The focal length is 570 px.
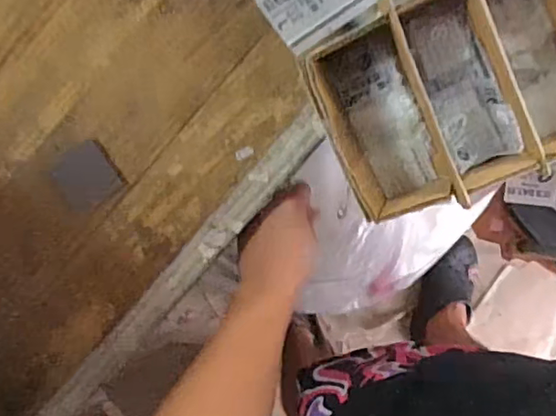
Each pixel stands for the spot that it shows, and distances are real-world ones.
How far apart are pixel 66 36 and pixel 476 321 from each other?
101.5 centimetres

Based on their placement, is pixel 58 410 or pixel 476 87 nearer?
pixel 476 87

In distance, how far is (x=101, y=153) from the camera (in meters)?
0.551

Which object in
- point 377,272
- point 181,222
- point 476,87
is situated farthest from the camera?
point 377,272

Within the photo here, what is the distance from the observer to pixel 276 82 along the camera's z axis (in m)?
0.534

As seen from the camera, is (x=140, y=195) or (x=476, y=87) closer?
(x=476, y=87)

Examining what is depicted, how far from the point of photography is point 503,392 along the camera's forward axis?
0.443m

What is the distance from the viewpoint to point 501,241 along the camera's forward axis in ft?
4.238

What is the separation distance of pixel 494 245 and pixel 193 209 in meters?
0.948

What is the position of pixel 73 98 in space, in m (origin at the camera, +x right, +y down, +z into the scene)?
(-0.197, -0.106, 0.555)

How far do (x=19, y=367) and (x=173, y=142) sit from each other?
0.905 ft

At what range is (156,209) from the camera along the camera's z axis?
0.552 meters

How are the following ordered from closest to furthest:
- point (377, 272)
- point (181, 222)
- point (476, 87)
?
point (476, 87) → point (181, 222) → point (377, 272)

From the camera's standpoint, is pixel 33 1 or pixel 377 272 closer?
pixel 33 1

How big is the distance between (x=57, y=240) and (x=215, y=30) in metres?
0.252

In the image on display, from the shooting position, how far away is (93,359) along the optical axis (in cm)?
56.0

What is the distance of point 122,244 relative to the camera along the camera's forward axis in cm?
55.5

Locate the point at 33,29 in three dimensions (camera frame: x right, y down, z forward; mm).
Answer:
(-236, -173, 555)

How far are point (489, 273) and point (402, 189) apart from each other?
871mm

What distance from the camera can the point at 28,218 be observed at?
55.8cm

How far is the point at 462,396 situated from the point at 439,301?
30.33 inches

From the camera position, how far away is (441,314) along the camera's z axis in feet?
3.881

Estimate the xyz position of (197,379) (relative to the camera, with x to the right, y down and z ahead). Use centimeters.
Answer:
(-5.8, 12.5, 42.3)
